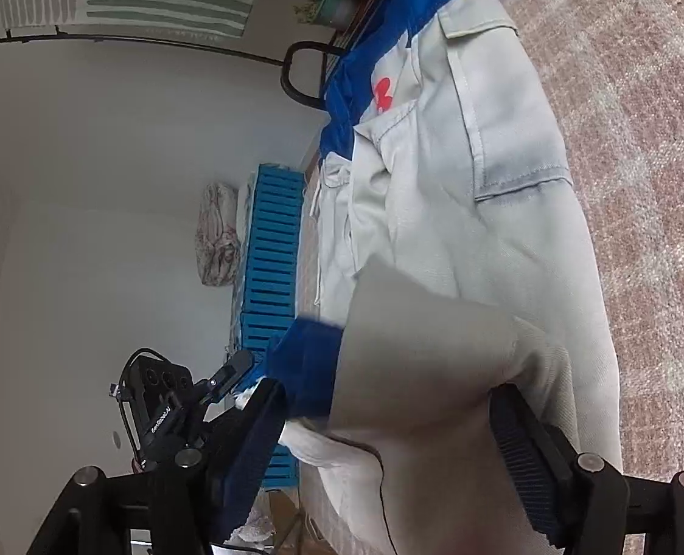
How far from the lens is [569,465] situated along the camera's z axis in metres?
0.067

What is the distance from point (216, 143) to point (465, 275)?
2.186m

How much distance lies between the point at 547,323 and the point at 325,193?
0.919 ft

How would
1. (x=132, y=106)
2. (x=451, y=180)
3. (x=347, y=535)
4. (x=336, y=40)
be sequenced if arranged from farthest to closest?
(x=132, y=106) > (x=336, y=40) > (x=347, y=535) > (x=451, y=180)

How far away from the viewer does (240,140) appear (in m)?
2.039

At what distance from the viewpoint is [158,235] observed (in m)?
2.550

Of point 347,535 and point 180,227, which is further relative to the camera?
point 180,227

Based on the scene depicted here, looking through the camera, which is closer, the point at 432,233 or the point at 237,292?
the point at 432,233

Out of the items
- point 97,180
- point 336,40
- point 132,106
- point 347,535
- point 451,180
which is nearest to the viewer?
point 451,180

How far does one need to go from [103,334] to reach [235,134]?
1.682 m

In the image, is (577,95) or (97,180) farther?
(97,180)

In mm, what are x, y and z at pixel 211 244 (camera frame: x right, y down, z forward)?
(-832, -208, 2268)

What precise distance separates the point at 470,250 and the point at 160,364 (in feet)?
1.127

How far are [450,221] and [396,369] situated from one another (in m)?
0.112

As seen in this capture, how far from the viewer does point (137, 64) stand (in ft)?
4.655

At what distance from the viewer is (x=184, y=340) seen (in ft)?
8.308

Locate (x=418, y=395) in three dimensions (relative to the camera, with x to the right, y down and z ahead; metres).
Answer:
(0.025, 0.040, 0.119)

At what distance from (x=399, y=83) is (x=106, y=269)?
2765mm

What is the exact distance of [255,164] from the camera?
2252mm

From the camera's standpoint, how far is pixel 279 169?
2251 mm

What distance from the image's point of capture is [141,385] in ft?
1.063

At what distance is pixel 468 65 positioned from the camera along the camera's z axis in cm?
18.2

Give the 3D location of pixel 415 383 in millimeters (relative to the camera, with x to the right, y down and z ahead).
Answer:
(24, 35, 117)
